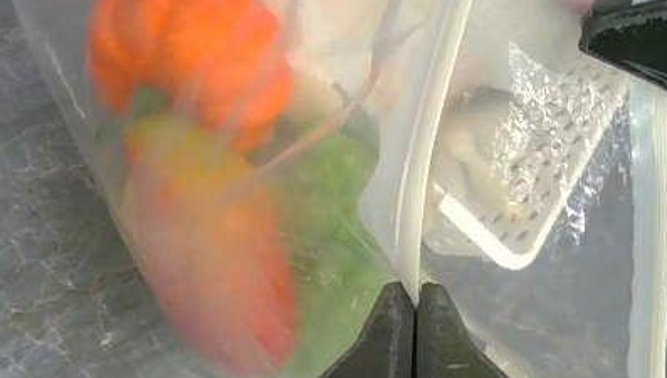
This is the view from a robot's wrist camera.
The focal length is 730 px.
**Compute the depth of pixel (71, 99) in camera coordinates.
A) 35 centimeters B) 25 centimeters**
A

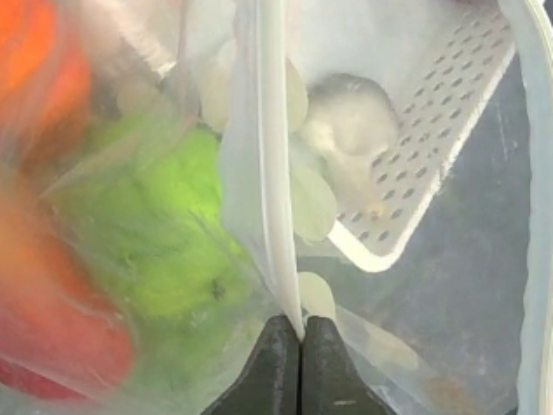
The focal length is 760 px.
**Compute the depth of pixel (11, 0) in camera coordinates.
A) 27 centimeters B) 131 centimeters C) 60 centimeters**
A

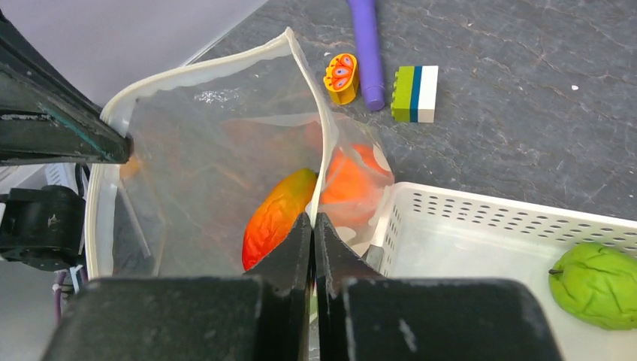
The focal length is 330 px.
**Compute the depth of pixel (345, 61) in camera coordinates.
A) 23 centimeters B) 44 centimeters C) 6 centimeters D) 12 centimeters**
B

